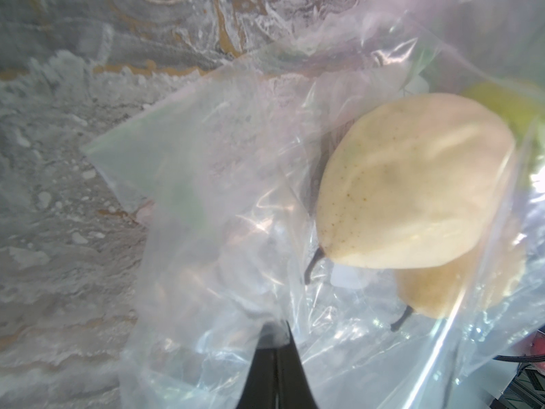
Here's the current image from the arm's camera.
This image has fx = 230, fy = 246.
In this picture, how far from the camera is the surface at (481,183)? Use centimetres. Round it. 8
